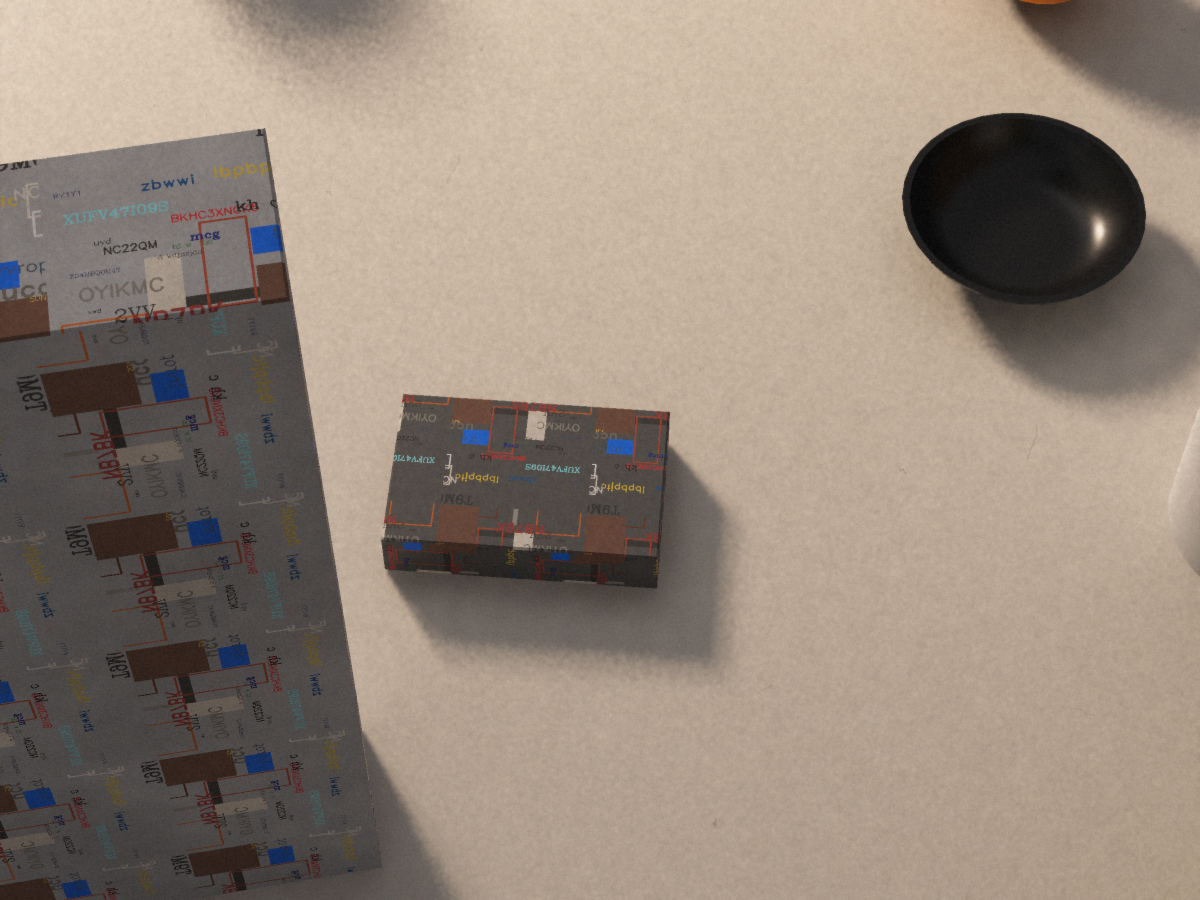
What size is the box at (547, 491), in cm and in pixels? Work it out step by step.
True size ~ 10.0 cm
Edge pixels: (390, 481), (663, 500)
Apparent size = sqrt((663 - 390)**2 + (500 - 481)**2) = 274 px
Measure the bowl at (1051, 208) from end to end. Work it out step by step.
True size ~ 9.4 cm
Edge pixels: (903, 208), (1144, 208)
Apparent size = 1144 - 903 = 241 px
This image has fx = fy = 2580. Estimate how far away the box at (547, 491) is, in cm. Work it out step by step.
Depth = focal length * true size / apparent size = 2580 * 10.0 / 274 = 94.2 cm
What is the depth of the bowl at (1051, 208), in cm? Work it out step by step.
Depth = focal length * true size / apparent size = 2580 * 9.4 / 241 = 100.6 cm
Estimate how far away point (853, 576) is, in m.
0.940
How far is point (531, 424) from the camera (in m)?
0.950
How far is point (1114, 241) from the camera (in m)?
1.011
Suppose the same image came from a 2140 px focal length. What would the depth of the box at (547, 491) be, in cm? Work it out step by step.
Depth = focal length * true size / apparent size = 2140 * 10.0 / 274 = 78.1 cm
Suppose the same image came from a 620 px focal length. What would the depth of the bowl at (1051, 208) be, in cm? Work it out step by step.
Depth = focal length * true size / apparent size = 620 * 9.4 / 241 = 24.2 cm
